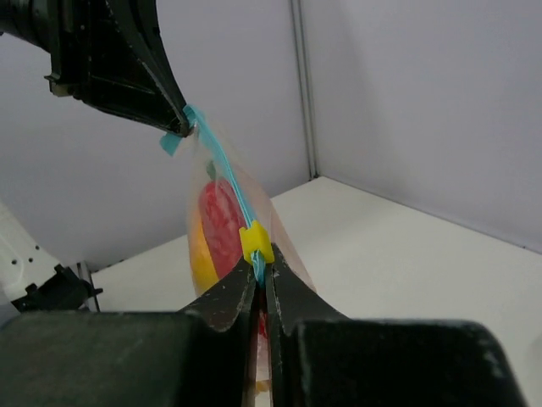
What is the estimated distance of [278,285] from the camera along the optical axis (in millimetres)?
96

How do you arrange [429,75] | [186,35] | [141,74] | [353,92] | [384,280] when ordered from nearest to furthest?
[141,74], [384,280], [429,75], [186,35], [353,92]

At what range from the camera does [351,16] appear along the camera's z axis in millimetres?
773

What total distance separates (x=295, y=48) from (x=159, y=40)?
782 millimetres

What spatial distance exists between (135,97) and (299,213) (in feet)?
2.139

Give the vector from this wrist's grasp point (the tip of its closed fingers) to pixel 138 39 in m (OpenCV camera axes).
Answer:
(-0.091, -0.139, 0.085)

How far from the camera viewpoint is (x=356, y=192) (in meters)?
0.925

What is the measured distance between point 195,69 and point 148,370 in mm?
879

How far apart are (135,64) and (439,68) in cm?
61.8

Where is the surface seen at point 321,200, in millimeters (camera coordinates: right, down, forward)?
(138, -16, 908)

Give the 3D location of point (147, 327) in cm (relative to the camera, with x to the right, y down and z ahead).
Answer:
(-1.2, 1.2, 3.3)

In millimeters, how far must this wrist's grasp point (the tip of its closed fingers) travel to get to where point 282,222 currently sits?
685

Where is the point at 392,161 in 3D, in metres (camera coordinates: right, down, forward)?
(0.307, -0.113, 0.834)

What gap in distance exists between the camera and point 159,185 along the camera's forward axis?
85.6 centimetres

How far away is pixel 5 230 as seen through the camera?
449 millimetres

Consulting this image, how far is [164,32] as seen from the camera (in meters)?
0.753

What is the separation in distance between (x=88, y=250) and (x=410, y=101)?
83.4 cm

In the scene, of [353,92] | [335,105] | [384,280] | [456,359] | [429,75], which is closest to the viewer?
[456,359]

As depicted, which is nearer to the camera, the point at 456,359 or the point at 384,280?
the point at 456,359

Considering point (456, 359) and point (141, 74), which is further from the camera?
point (141, 74)

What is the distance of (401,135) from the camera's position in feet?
2.562

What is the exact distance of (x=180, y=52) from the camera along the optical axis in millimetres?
785

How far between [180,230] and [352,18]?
69.1 cm

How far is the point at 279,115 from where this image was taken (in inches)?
38.83

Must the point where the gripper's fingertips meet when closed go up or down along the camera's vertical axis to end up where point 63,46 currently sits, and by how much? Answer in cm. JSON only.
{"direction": "up", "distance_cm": 13.3}

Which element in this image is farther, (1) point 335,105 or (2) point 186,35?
(1) point 335,105

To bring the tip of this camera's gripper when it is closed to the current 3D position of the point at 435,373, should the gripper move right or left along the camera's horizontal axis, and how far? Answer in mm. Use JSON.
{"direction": "right", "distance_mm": 19}
